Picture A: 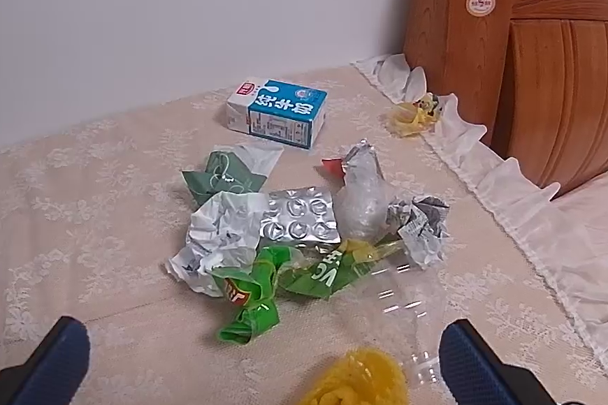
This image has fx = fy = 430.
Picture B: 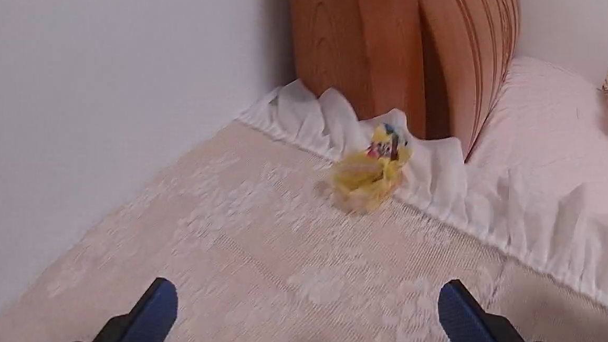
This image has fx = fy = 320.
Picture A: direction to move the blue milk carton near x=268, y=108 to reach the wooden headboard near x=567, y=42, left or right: right
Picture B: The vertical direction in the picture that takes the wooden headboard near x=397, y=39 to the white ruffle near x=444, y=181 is down.
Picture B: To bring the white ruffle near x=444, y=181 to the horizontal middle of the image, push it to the left.
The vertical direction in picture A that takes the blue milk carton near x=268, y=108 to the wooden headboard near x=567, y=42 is up.
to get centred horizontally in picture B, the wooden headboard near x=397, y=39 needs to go left.
